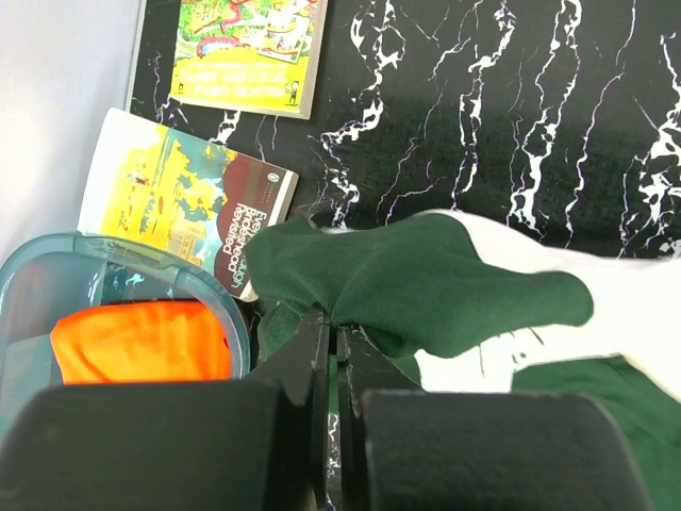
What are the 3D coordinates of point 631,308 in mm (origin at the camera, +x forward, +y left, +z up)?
(298, -210, -35)

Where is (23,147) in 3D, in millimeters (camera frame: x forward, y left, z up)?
(360, 279, 98)

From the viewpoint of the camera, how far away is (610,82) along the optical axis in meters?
0.340

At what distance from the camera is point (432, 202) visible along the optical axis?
37.5 cm

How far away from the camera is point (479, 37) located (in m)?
0.355

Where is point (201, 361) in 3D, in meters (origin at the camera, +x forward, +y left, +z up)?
(0.387, 0.131, -0.095)

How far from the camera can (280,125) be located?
1.291 ft

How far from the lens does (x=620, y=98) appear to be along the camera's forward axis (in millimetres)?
340

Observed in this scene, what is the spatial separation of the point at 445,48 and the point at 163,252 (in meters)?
0.303

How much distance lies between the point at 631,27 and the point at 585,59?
0.040 meters

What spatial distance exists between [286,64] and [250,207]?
0.422 feet

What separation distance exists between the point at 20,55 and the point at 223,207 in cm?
20.0

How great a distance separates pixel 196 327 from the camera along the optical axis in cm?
39.2

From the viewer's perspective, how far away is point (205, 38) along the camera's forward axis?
373 mm

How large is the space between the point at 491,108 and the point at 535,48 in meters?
0.059

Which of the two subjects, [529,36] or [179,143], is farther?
[179,143]

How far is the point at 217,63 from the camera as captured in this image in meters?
0.373

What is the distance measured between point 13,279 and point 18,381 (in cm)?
11.4

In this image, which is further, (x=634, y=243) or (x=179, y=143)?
(x=179, y=143)

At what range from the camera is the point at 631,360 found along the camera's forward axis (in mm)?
323

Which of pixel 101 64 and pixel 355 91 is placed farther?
pixel 101 64
